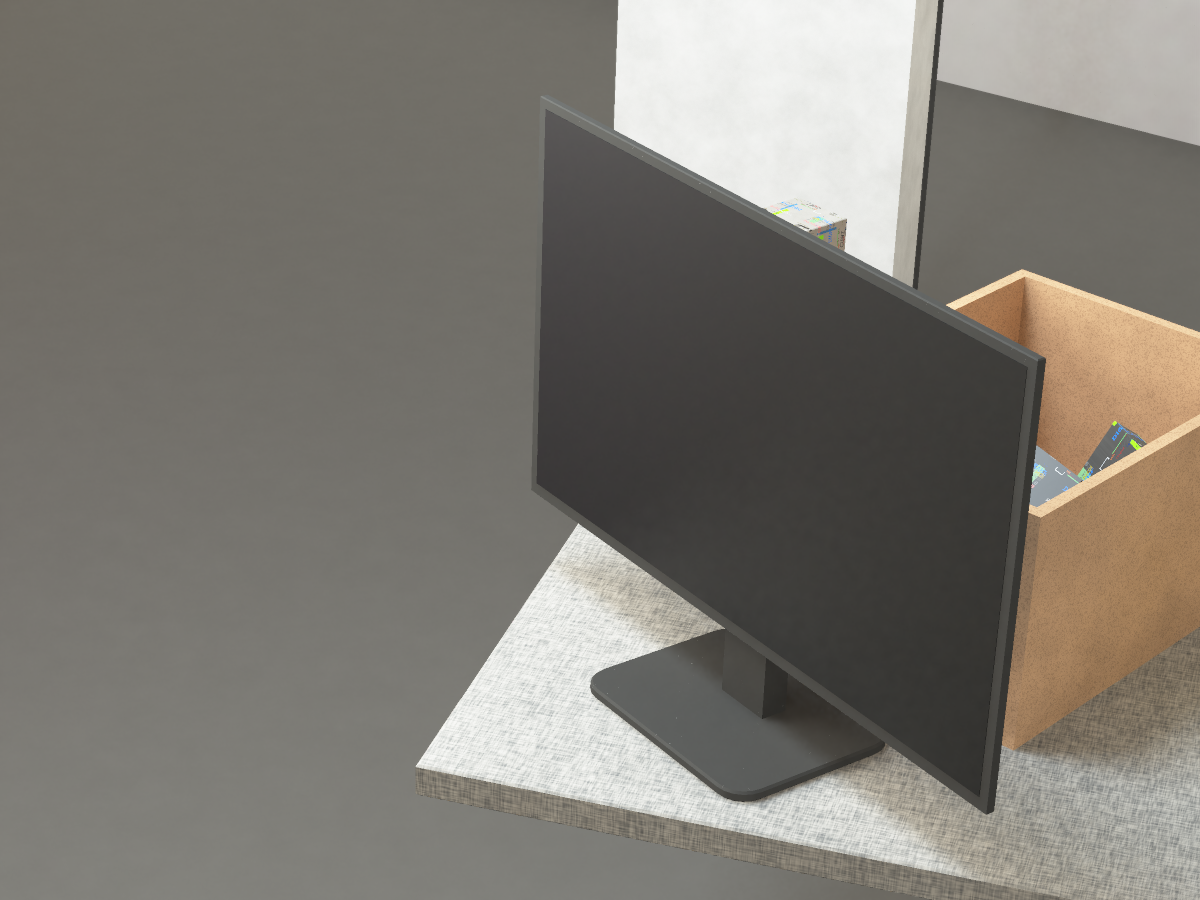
The picture puts the monitor @ <779, 473> at a depth of 2.21 m.
As far as I can tell, point <784, 578> is 2.24 m from the camera.
Relative to the camera, point <804, 341> sits at a depth of 2.14 m.
The depth of point <1167, 423> is 2.59 m.
From point <1167, 423> to the monitor @ <779, 473> it is 0.54 m.
Seen from the camera, of point <293, 99> and point <629, 846> the further one is point <293, 99>.
As the crow flies, point <293, 99> to point <959, 878> is 3.93 m.
The distance from point <952, 511> to point <804, 341> is 0.19 m.
